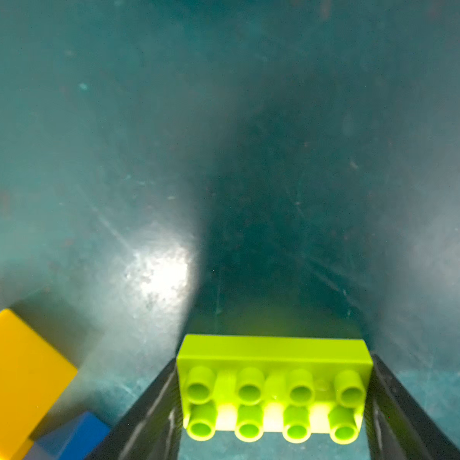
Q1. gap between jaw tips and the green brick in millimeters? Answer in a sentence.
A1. The straight-line distance between the gripper tips and the green brick is 19 mm.

